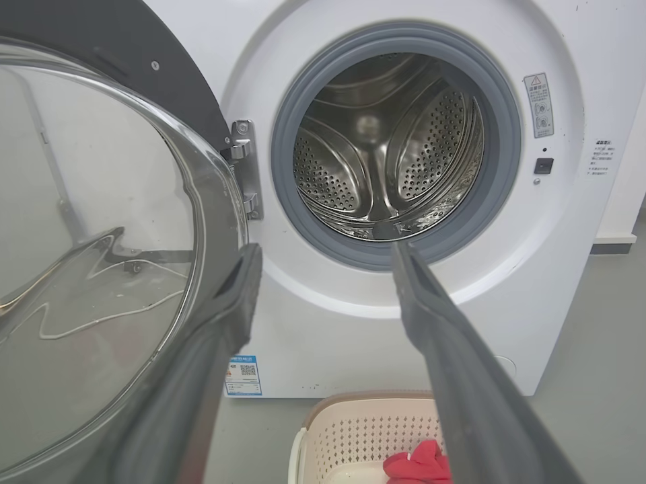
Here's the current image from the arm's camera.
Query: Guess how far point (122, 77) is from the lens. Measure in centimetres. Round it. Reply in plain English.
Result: In this image, the depth of point (122, 77) is roughly 26 centimetres.
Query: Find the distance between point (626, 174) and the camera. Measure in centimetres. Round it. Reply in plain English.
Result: In camera coordinates, point (626, 174) has a depth of 101 centimetres.
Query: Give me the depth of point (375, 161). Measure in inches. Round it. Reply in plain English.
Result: The range from the camera to point (375, 161) is 33 inches.
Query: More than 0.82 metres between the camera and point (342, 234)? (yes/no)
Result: no
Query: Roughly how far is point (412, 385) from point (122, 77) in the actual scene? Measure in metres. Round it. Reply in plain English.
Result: The Euclidean distance from point (412, 385) to point (122, 77) measures 0.64 metres.
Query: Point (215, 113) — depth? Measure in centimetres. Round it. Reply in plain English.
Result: Along the camera's viewing axis, point (215, 113) is 36 centimetres out.
